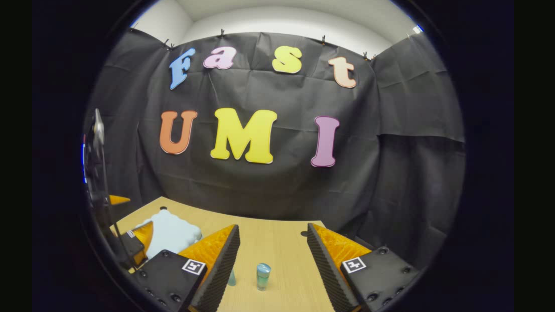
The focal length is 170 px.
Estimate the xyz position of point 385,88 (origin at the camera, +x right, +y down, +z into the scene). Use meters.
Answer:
(0.822, -0.577, 0.873)

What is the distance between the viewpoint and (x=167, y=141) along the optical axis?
2.771 ft

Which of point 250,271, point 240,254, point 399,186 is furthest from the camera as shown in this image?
point 399,186

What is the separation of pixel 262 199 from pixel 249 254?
38.1 centimetres

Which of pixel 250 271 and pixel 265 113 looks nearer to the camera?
pixel 250 271

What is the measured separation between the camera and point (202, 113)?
0.829m

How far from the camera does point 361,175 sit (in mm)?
921

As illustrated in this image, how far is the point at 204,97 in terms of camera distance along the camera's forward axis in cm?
82.3

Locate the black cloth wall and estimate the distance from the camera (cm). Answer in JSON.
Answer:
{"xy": [262, 183], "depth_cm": 83.1}

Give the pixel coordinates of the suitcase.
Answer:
(169, 231)

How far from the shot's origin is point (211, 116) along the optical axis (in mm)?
820

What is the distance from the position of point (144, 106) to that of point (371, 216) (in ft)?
6.439

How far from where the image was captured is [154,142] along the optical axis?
0.859 metres

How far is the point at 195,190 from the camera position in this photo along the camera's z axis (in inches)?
33.62

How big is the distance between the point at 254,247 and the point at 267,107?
79.1 centimetres

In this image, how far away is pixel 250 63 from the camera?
80.5 cm

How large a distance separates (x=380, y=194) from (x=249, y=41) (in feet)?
4.909

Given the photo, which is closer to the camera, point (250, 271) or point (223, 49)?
point (250, 271)

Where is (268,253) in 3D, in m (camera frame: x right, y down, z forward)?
(-0.036, 0.464, 0.540)
